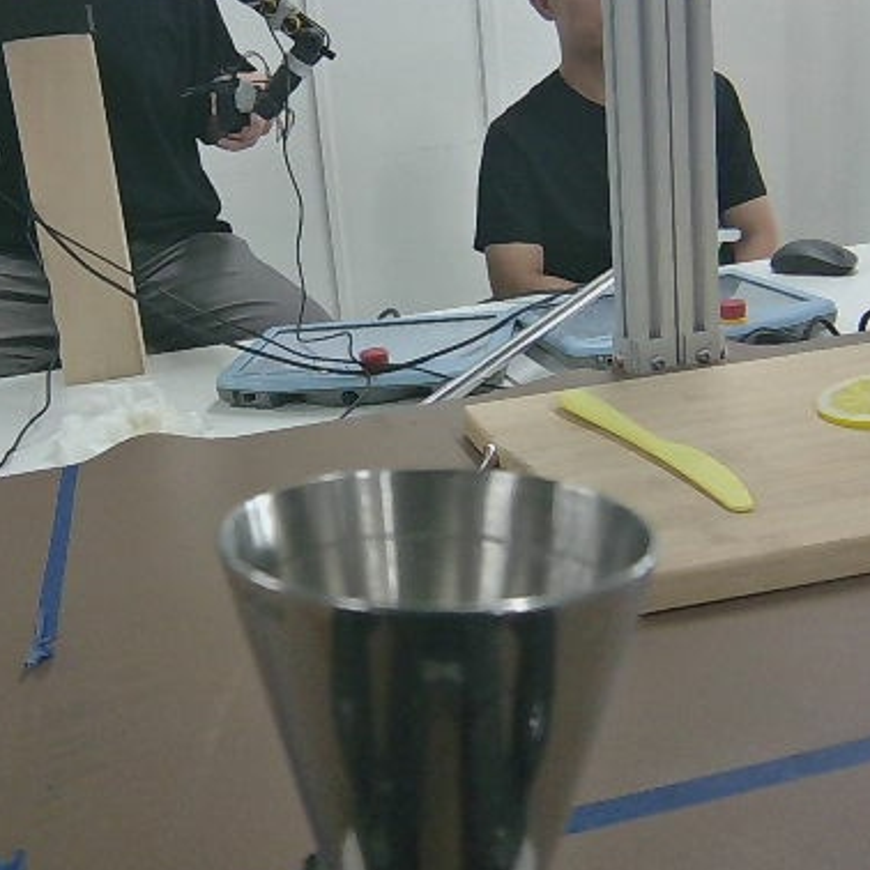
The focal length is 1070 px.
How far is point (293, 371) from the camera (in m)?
1.088
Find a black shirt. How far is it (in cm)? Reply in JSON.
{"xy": [544, 157], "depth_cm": 177.8}
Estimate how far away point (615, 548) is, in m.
0.130
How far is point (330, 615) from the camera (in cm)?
10.9
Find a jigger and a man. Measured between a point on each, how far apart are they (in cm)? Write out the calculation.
Jigger: pixel (438, 617), depth ~ 10.6 cm
Man: pixel (544, 231), depth ~ 177.4 cm
Difference across the image ~ 38.5 cm
Depth difference = 177.4 - 10.6 = 166.8 cm
Distance = sqrt(difference across the image**2 + depth difference**2) = sqrt(38.5**2 + 166.8**2) = 171.2 cm
